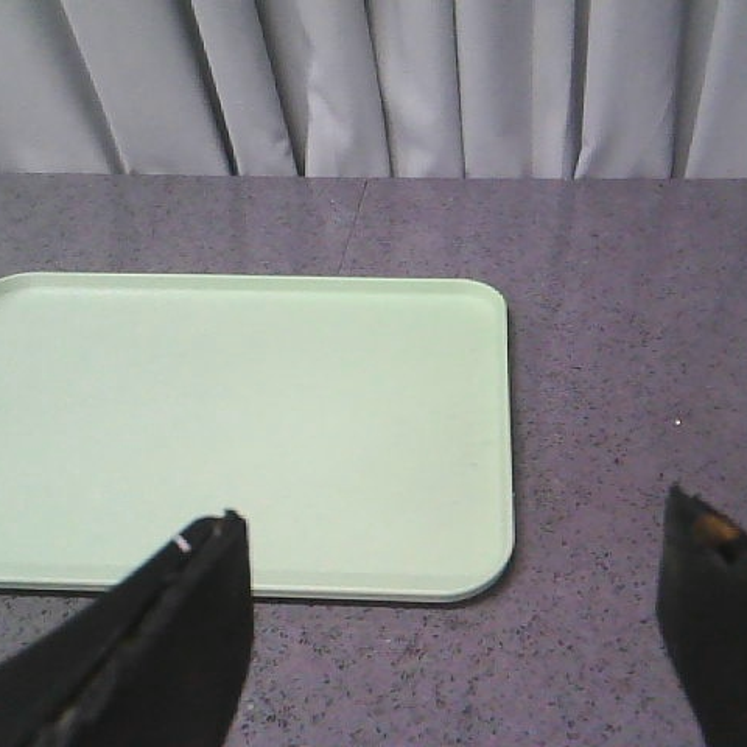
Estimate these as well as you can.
Find the distance between the tray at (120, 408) and the camera. (in metres)
=> 0.460
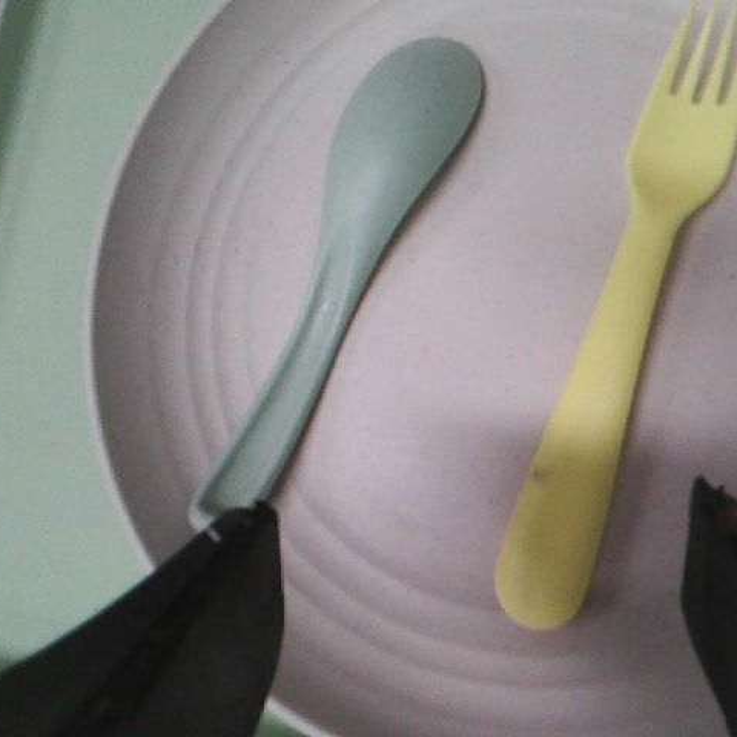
Find the distance between the small teal-green utensil and the camera. (in metres)
=> 0.203
